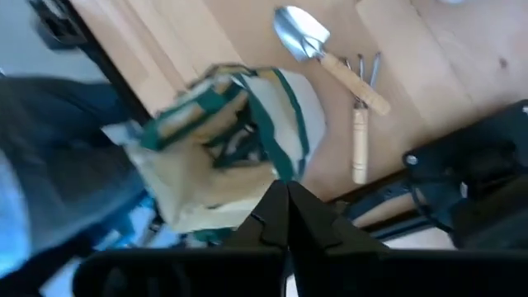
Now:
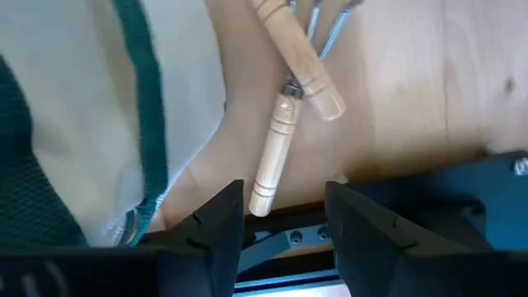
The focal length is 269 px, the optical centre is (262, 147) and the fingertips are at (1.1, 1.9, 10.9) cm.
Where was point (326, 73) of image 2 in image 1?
[374, 91]
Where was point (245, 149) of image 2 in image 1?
[343, 144]
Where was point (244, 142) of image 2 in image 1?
[341, 141]
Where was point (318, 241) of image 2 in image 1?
[402, 192]
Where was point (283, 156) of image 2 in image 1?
[365, 142]
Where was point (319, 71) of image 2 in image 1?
[370, 91]
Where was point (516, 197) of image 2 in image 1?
out of view
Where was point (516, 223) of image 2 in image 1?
out of view
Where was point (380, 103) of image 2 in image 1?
[417, 99]
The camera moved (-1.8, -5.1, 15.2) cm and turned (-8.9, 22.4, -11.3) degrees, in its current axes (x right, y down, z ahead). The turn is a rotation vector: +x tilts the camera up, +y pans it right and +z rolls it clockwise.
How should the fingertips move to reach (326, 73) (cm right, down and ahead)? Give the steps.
In image 1: (374, 91)
Lens distortion: small
Corrected for the turn = (374, 91) rotated by (8.9, -22.4, 11.3) degrees = (278, 65)
Disparity in x = 278 − 326 = -48 px
Pixels from centre = 278 − 262 = 16 px
Depth = (focal length × move right − pixels from centre × move ahead) ÷ disparity = (269 × (-1.8) − 16 × 15.2) ÷ (-48) = (-484.2 − 243.2) ÷ (-48) = -727.4 ÷ (-48) = 15.2 cm
Right of the camera = (x − centre x) × depth ÷ focal length = (326 − 262) × 15.2 ÷ 269 = 3.6 cm
Down from the camera = (y − centre y) × depth ÷ focal length = (73 − 147) × 15.2 ÷ 269 = -4.2 cm
From the fingertips = (right, down, depth) − fingertips = (3.6, -4.2, 15.2) − (1.1, 1.9, 10.9) = (2.5, -6.1, 4.3) cm
Between the fingers? no
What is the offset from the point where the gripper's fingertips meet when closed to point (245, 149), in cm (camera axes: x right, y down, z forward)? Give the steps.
In image 1: (343, 144)
Lens distortion: small
Corrected for the turn = (343, 144) rotated by (8.9, -22.4, 11.3) degrees = (239, 108)
Disparity in y = 108 − 149 = -41 px
Pixels from centre = 108 − 147 = -39 px
Depth = (focal length × move down − pixels from centre × move ahead) ÷ disparity = (269 × (-5.1) − (-39) × 15.2) ÷ (-41) = (-1371.9 − (-592.8)) ÷ (-41) = -779.1 ÷ (-41) = 19.0 cm
Right of the camera = (x − centre x) × depth ÷ focal length = (245 − 262) × 19.0 ÷ 269 = -1.2 cm
Down from the camera = (y − centre y) × depth ÷ focal length = (149 − 147) × 19.0 ÷ 269 = 0.1 cm
From the fingertips = (right, down, depth) − fingertips = (-1.2, 0.1, 19.0) − (1.1, 1.9, 10.9) = (-2.3, -1.8, 8.1) cm
Between the fingers? no
